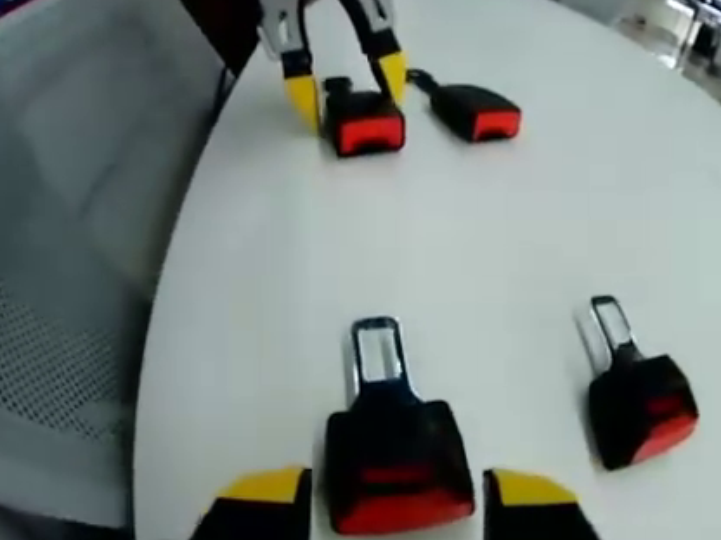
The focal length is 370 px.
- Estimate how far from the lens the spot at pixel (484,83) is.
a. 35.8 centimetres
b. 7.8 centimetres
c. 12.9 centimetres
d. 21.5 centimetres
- a
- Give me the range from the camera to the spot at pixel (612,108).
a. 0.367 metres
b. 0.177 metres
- a
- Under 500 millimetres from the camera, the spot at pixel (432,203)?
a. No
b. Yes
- b
